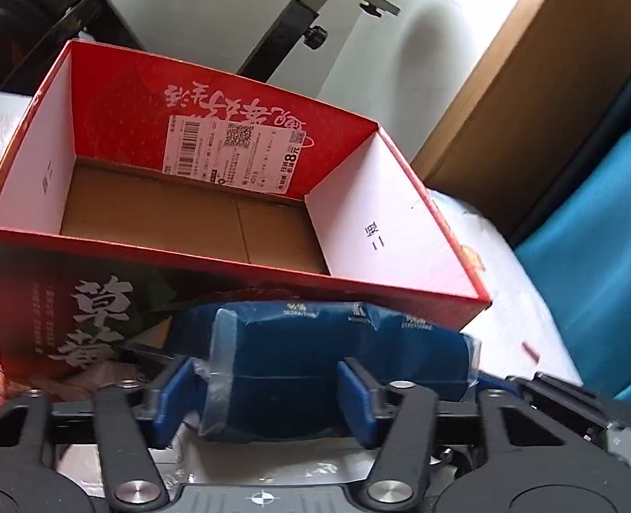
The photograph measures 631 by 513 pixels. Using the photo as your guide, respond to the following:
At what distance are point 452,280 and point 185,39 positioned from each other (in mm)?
1006

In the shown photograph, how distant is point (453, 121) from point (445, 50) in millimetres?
177

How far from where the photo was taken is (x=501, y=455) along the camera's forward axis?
0.07 metres

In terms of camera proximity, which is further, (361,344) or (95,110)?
(95,110)

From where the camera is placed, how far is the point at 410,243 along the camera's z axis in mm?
341

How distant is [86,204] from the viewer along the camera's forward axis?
12.48 inches

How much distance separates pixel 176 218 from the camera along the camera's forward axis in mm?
359

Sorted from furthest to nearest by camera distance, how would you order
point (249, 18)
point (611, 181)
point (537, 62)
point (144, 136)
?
point (249, 18) → point (537, 62) → point (611, 181) → point (144, 136)

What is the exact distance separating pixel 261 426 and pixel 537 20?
2.329 ft

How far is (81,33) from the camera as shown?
672 millimetres

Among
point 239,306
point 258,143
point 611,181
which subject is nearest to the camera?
point 239,306

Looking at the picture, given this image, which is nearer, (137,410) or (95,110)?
(137,410)

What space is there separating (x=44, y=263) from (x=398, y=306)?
18.1cm

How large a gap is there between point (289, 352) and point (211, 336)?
27mm

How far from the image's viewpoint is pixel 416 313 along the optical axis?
0.25 m

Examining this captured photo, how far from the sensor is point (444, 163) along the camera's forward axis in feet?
2.40

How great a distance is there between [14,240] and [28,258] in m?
0.01

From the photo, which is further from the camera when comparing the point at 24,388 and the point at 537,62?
the point at 537,62

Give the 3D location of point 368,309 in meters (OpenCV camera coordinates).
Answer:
(0.020, 0.020, 0.159)

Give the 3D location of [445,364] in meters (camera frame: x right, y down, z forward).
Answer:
(0.055, 0.045, 0.170)

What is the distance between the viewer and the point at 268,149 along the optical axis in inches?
15.53

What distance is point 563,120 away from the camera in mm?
700

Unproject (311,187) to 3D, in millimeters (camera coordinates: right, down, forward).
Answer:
(-4, -72, 443)
